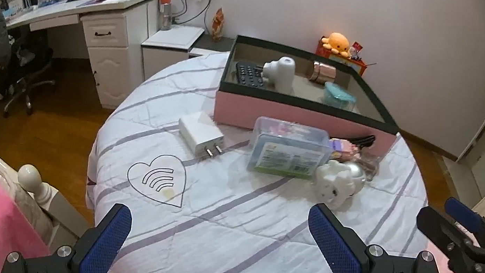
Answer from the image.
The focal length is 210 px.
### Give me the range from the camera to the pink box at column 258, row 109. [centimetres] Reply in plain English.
Seen from the camera, the pink box at column 258, row 109 lies at a depth of 26.6 centimetres.

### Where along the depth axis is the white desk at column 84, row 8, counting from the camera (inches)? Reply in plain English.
The white desk at column 84, row 8 is at a depth of 32.2 inches.

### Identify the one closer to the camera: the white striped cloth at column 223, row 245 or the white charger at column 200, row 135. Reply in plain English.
Of the white striped cloth at column 223, row 245 and the white charger at column 200, row 135, the camera is closer to the white striped cloth.

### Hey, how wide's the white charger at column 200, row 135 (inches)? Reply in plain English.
For the white charger at column 200, row 135, the width is 1.7 inches.

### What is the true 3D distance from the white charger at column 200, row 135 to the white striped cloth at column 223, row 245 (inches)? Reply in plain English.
The vector from the white charger at column 200, row 135 to the white striped cloth at column 223, row 245 has a length of 5.0 inches.

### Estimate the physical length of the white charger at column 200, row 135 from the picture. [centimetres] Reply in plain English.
Measured along its longest side, the white charger at column 200, row 135 is about 6.3 centimetres.

